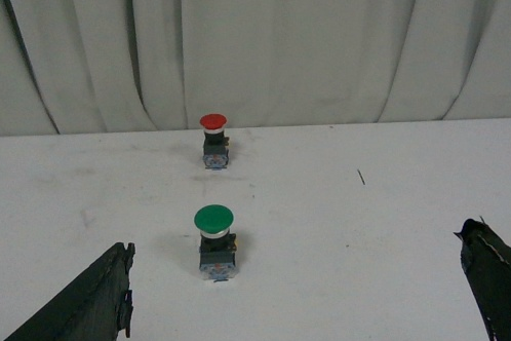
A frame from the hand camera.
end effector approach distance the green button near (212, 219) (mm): 241
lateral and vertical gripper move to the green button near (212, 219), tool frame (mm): left 42 and down 190
